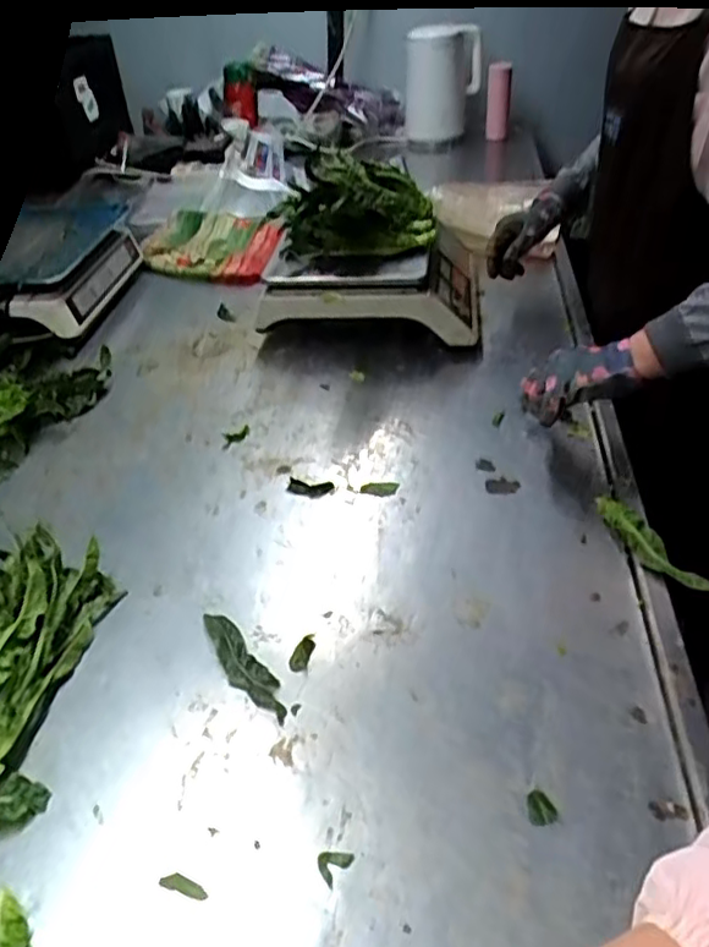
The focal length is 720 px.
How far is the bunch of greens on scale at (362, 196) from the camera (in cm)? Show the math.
Edges: (267, 216), (433, 211)
Actual size ≈ 24.3 cm
Apparent size = sqrt((433 - 267)^2 + (216 - 211)^2) = 166 px
Depth = focal length * actual size / apparent size = 720 * 24.3 / 166 = 105.4 cm
